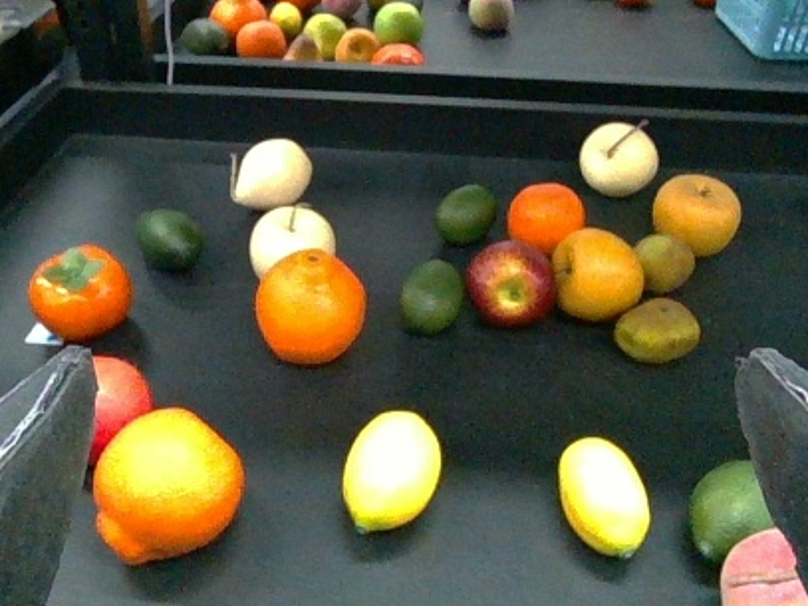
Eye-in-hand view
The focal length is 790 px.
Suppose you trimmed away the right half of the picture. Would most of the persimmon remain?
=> yes
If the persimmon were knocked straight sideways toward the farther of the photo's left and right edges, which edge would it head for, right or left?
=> right
